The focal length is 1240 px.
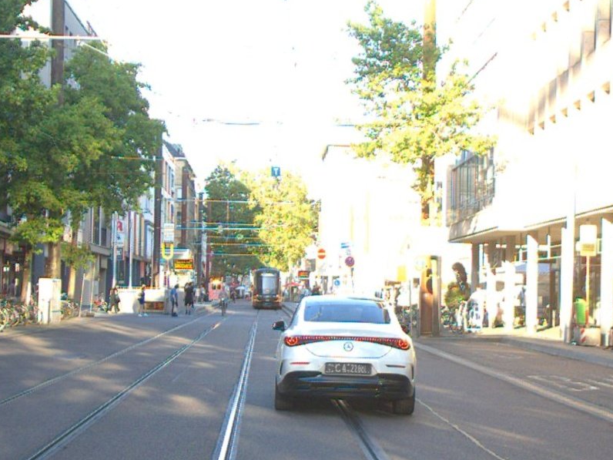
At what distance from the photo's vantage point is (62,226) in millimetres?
48183

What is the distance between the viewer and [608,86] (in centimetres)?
3722

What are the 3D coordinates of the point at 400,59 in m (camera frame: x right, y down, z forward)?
(3.45, -5.93, 45.84)

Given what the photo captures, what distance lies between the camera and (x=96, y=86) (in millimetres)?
55083

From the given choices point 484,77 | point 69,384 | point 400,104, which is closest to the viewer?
point 69,384

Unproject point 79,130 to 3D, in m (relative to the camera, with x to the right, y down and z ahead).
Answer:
(-7.95, -3.30, 43.73)

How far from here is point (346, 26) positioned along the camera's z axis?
45.1m

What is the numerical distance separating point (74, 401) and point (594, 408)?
758 cm

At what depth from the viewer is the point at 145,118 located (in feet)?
194

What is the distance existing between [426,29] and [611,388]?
2354 centimetres

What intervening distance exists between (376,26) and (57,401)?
31028 mm

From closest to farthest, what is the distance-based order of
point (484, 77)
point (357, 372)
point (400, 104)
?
point (357, 372) < point (400, 104) < point (484, 77)

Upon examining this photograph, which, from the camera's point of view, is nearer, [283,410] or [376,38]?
[283,410]

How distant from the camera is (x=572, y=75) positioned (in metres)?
41.3

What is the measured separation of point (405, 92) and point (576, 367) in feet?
66.2

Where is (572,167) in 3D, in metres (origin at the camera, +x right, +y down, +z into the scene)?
(8.43, -1.88, 39.51)

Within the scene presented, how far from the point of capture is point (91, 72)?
184ft

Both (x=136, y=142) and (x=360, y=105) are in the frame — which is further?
(x=136, y=142)

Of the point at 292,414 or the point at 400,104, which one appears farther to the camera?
the point at 400,104

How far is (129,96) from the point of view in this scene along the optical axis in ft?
183

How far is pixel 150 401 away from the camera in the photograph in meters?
17.0

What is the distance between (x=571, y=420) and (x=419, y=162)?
30705 mm

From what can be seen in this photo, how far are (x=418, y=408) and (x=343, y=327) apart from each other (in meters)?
2.30
